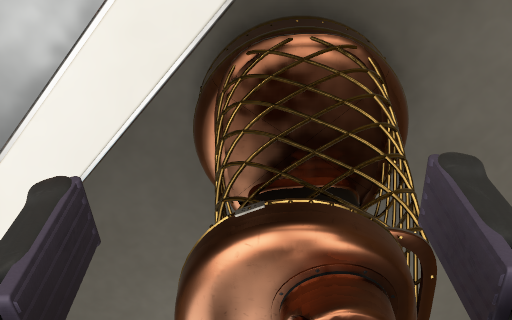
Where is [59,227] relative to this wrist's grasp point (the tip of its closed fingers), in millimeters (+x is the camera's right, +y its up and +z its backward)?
(-48, -6, 21)

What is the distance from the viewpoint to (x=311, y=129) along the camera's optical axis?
1.151 meters

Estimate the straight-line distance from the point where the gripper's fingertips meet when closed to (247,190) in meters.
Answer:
1.114

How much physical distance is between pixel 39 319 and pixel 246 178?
1.124 meters

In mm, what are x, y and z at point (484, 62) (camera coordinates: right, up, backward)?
(624, 266, -1268)

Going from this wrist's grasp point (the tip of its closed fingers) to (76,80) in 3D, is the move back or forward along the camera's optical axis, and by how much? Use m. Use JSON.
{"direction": "forward", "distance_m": 0.104}

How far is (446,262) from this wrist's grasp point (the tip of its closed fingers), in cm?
5.4

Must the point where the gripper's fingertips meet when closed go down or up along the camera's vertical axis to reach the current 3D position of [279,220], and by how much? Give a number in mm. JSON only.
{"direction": "down", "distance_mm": 69}

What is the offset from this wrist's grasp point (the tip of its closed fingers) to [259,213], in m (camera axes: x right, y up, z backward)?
(0.005, -0.062, -0.501)

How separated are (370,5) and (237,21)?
1.129 ft

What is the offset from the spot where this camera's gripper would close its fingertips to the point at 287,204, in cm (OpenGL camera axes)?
(4.4, -5.1, -50.8)

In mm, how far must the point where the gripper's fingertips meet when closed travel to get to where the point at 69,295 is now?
56

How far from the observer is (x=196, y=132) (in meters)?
1.184

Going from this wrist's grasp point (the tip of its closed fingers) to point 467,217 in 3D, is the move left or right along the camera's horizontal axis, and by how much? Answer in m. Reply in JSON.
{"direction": "right", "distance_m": 0.049}

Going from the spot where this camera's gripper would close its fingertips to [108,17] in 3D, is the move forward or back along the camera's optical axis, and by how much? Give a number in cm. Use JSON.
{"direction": "forward", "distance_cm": 8.7}

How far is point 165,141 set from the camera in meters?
1.398

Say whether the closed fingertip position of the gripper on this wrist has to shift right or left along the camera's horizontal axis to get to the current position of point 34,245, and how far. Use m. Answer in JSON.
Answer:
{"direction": "left", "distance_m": 0.050}

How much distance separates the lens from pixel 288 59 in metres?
1.059

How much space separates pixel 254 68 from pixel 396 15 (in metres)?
0.422

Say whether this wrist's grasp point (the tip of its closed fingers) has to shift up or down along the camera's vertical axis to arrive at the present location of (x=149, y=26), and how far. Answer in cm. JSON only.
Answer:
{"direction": "up", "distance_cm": 7.6}
